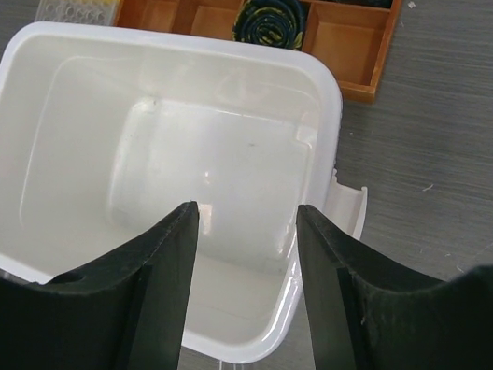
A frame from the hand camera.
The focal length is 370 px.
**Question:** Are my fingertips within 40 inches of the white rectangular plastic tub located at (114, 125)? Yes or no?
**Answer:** Yes.

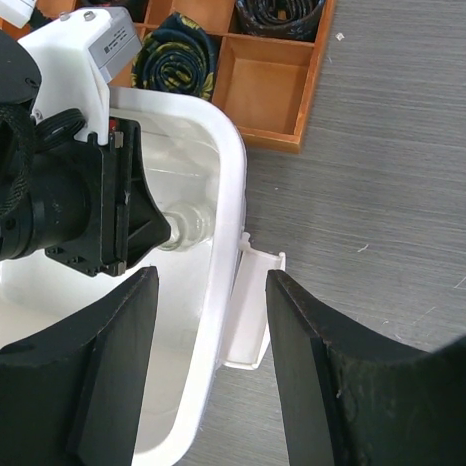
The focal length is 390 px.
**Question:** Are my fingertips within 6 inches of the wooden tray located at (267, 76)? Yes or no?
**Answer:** No.

